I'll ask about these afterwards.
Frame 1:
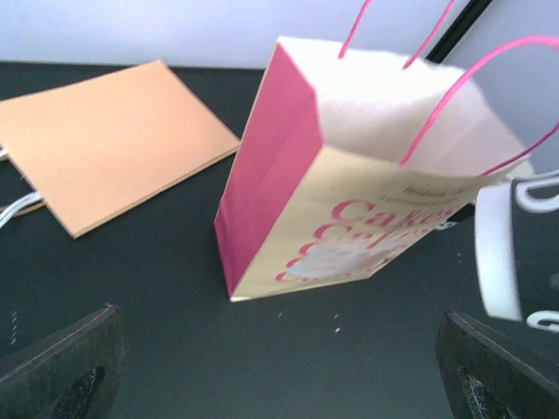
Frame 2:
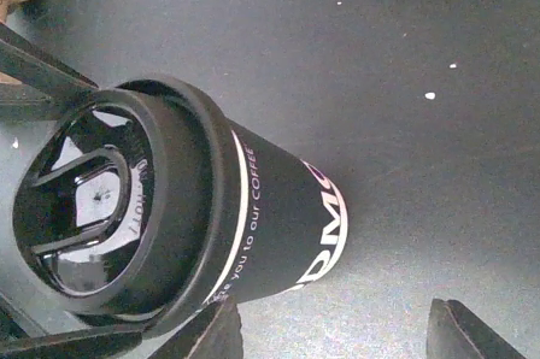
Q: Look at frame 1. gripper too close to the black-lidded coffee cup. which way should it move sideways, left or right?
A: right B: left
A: B: left
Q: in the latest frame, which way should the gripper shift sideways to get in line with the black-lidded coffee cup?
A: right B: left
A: B: left
